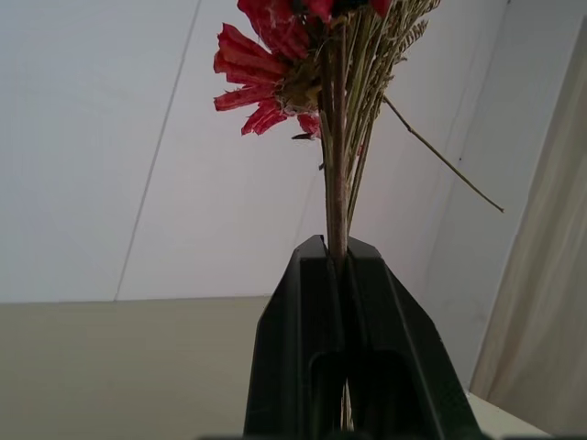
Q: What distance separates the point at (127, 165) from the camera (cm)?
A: Approx. 51.6 centimetres.
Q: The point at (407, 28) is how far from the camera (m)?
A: Approx. 0.095 metres.
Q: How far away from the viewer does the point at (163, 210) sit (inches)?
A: Approx. 22.9 inches.
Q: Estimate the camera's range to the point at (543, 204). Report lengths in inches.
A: Approx. 43.9 inches.
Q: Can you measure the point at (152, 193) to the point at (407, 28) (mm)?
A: Approx. 527 millimetres.
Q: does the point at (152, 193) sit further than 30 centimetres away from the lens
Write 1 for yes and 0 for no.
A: 1
